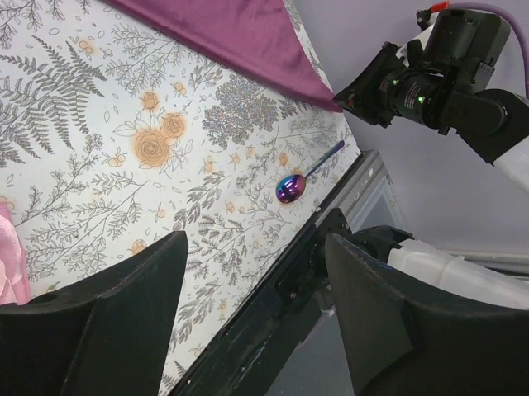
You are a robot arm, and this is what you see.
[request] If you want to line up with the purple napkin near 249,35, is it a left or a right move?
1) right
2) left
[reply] 2
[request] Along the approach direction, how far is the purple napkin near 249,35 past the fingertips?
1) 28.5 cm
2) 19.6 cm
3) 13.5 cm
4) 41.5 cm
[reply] 4
